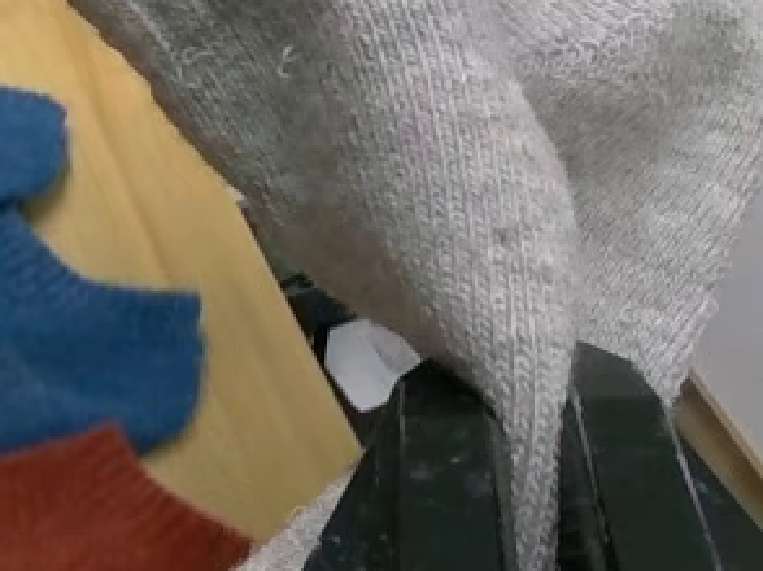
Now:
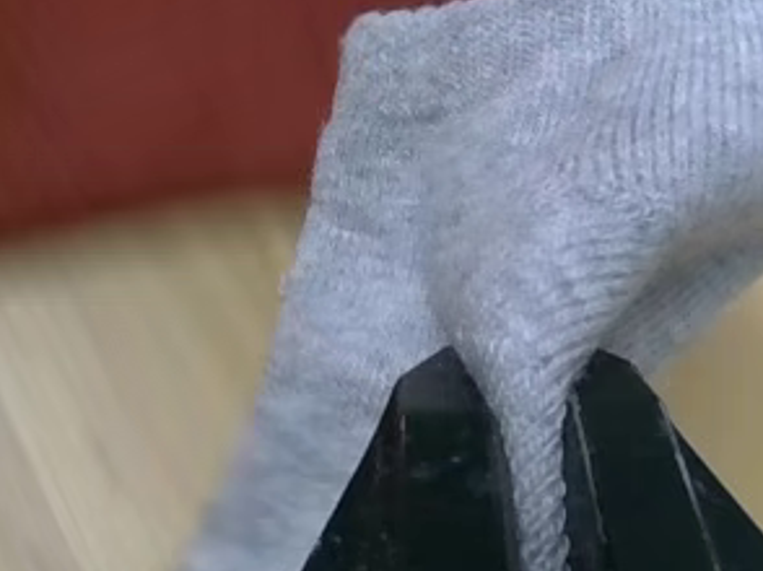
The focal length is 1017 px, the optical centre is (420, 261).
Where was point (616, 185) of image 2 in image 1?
moved
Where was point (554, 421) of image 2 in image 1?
moved
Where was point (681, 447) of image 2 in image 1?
on the gripper
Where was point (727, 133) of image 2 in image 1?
moved
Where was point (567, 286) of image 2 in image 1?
moved
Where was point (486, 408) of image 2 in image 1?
on the gripper
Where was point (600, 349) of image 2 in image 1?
on the gripper
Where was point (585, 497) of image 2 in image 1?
on the gripper
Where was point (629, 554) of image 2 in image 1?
on the gripper
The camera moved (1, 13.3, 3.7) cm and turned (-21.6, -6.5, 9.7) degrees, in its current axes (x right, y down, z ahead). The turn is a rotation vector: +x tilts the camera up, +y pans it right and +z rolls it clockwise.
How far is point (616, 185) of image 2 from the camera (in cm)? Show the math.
Match in image 1: it moved, so can't triangulate
Depth by eye ≈ 8.6 cm
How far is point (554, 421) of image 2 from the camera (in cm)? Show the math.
Match in image 1: it moved, so can't triangulate
Depth by eye ≈ 7.5 cm
